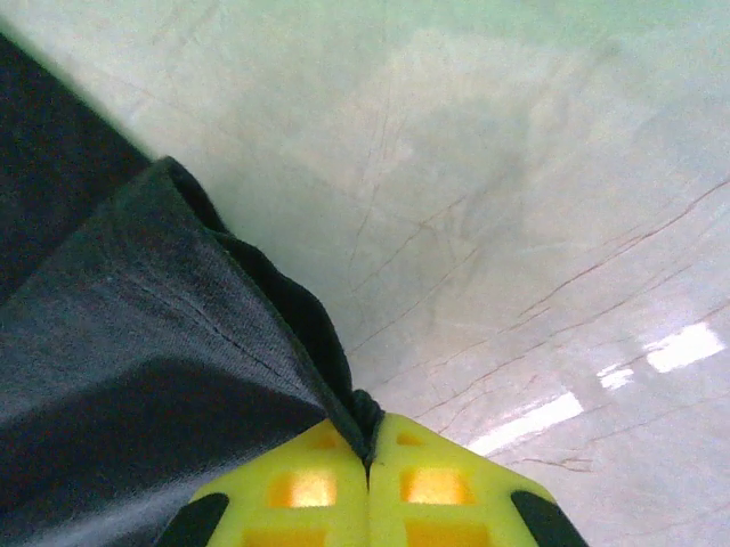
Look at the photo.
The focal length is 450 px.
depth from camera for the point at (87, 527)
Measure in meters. Approx. 0.161 m
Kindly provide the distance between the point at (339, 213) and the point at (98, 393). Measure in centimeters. Approx. 10.4 cm
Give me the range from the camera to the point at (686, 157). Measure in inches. Approx. 3.9 in
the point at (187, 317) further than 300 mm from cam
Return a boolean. False
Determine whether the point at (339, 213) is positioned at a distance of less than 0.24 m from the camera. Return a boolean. True
